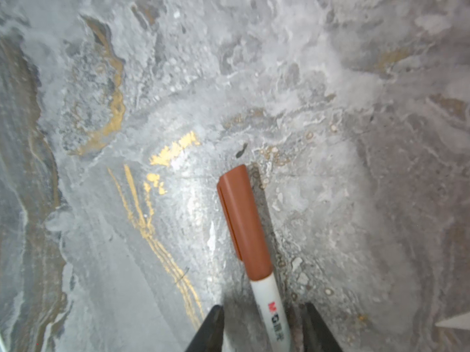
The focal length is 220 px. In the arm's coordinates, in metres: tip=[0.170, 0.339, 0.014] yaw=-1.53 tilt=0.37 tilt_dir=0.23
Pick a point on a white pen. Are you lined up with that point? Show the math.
White pen: at (274, 324)
Spot straight below the gripper: (265, 317)
Gap right in the picture ≈ 0.004 m
Gap up in the picture ≈ 0.003 m
Picture right, in the arm's axes = (cos(yaw), sin(yaw)) = (cos(-1.53), sin(-1.53)) = (0.041, -0.999)
Picture up, in the arm's axes = (-sin(yaw), cos(yaw)) = (0.999, 0.041)
Move = gap right × picture right + gap up × picture up = 0.004 × (0.041, -0.999) + 0.003 × (0.999, 0.041) = (0.003, -0.004) m
New position = tip + move = (0.170, 0.339) + (0.003, -0.004) = (0.173, 0.335) m
Distance to move = √(0.003² + (-0.004)²) = 0.005 m
Lined up (within 0.02 m)? 0.005 < 0.02, so yes
